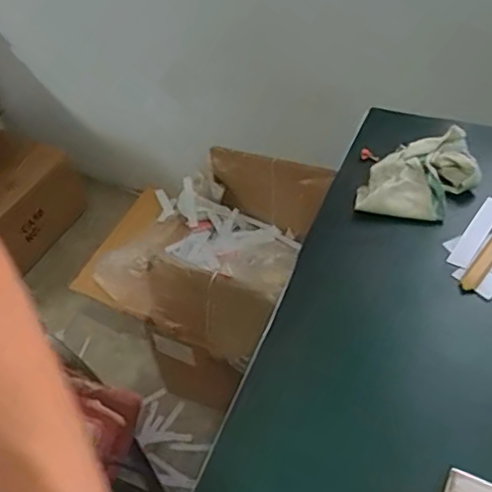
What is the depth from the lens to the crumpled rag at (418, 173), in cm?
67.6
